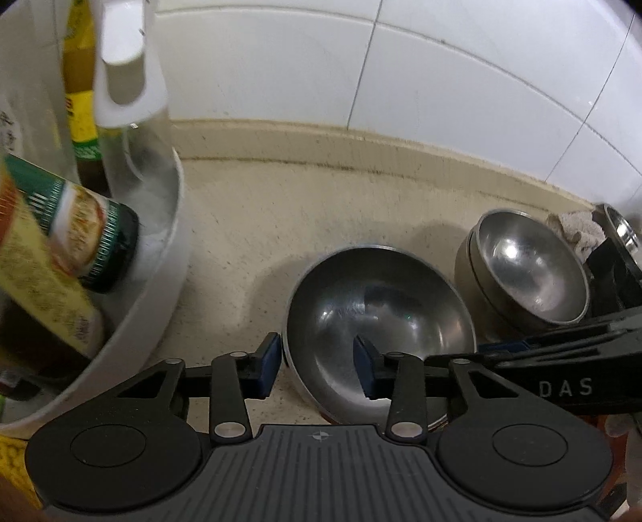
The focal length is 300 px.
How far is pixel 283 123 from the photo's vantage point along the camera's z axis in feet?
0.939

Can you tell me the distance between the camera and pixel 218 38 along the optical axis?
20.0 centimetres

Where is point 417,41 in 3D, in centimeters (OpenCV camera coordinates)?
(9.3, -22.0, 21.3)

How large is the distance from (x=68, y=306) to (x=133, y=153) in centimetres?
11.7

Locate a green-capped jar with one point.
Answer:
(96, 241)

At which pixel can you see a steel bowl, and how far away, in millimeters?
(381, 317), 173 millimeters

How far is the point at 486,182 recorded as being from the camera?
0.349 m

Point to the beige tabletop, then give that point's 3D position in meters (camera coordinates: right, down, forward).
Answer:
[248, 225], at (-0.062, -0.040, 0.254)

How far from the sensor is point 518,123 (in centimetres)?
28.2

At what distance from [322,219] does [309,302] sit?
139mm

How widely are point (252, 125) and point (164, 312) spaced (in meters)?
0.211

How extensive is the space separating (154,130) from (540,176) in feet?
1.604

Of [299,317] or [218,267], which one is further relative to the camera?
[218,267]

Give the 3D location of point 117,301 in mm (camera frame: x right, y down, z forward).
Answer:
(-123, 18, 152)

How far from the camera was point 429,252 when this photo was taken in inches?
10.88

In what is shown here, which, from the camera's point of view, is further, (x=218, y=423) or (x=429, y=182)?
(x=429, y=182)

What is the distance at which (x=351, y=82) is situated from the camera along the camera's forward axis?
0.833ft

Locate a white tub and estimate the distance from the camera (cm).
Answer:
(161, 281), 14.9 cm

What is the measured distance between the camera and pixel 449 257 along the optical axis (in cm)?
27.8

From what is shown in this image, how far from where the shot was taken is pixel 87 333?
0.349ft

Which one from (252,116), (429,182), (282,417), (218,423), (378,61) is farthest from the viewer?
(429,182)
